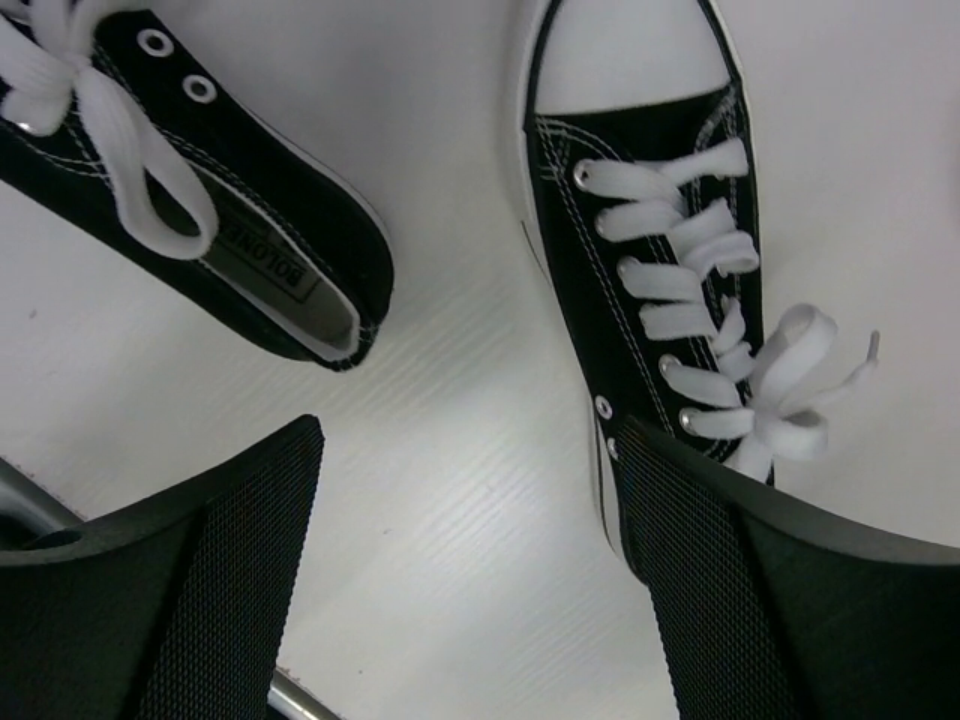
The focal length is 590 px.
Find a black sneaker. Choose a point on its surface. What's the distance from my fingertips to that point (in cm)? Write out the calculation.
Where the fingertips would meet: at (468, 435), depth ~ 14.9 cm
Black sneaker: at (122, 135), depth ~ 13.2 cm
Ahead = object depth - fingertip depth = 13.2 - 14.9 = -1.7 cm
Right of the fingertips ~ -7.8 cm
Down from the fingertips ~ -7.0 cm
Distance = sqrt(ahead**2 + right**2 + down**2) = sqrt((-1.7)**2 + (-7.8)**2 + (-7.0)**2) = 10.6 cm
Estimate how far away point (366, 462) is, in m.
0.251
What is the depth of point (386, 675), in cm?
28.0
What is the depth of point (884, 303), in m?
0.263
